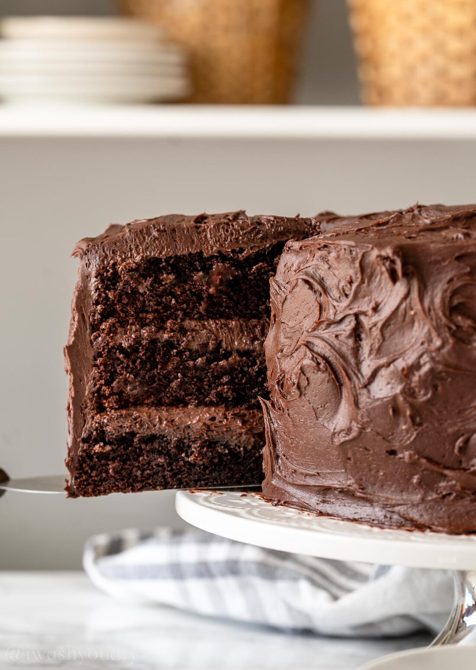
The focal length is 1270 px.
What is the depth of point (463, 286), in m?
0.481
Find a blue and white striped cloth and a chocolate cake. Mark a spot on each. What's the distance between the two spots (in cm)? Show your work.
Blue and white striped cloth: pixel (268, 585), depth ≈ 63.6 cm
Chocolate cake: pixel (171, 352), depth ≈ 58.3 cm
Difference across the image ≈ 12.5 cm
Depth difference = 63.6 - 58.3 = 5.3 cm
Total distance = √(difference across the image² + depth difference²) = √(12.5² + 5.3²) = 13.6 cm
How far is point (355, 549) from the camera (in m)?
0.463
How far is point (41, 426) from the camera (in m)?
0.754
